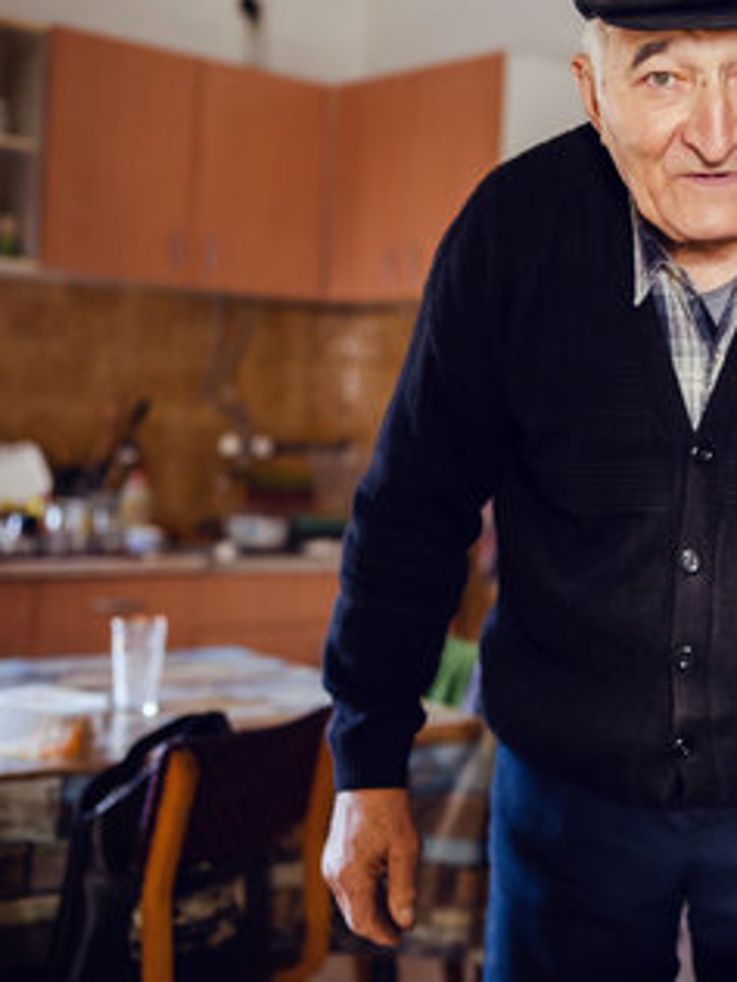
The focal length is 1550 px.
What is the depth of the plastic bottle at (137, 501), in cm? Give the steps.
Endpoints: (135, 467), (135, 527)
True size ≈ 18.2 cm
Apparent size = 527 - 467 = 60 px
Distance = focal length × true size / apparent size = 1550 × 18.2 / 60 = 470.2 cm
